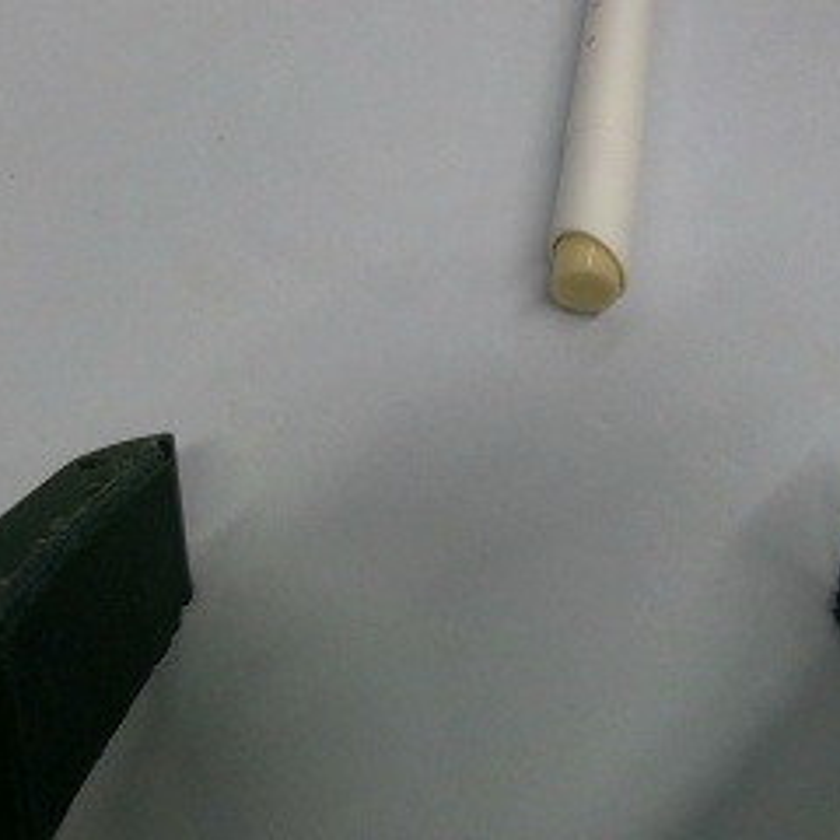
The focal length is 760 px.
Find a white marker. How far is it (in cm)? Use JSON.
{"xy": [600, 145], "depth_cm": 12.7}
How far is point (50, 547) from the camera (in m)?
0.064
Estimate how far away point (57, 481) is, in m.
0.075
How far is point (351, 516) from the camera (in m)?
0.108
